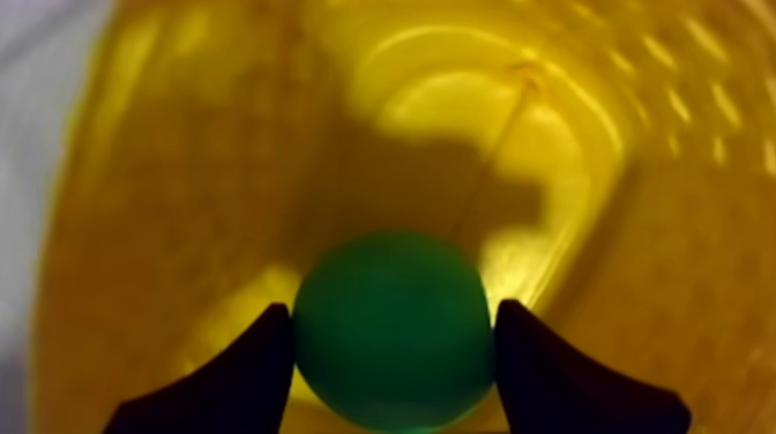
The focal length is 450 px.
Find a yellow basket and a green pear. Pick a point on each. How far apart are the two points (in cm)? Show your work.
Yellow basket: at (647, 208), depth ≈ 15.5 cm
Green pear: at (389, 330), depth ≈ 11.4 cm
Difference across the image ≈ 10.7 cm
Depth difference = 15.5 − 11.4 = 4.1 cm
Total distance = √(difference across the image² + depth difference²) = √(10.7² + 4.1²) = 11.5 cm
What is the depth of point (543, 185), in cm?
17.8
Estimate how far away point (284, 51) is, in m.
0.140
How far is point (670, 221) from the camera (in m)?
0.142
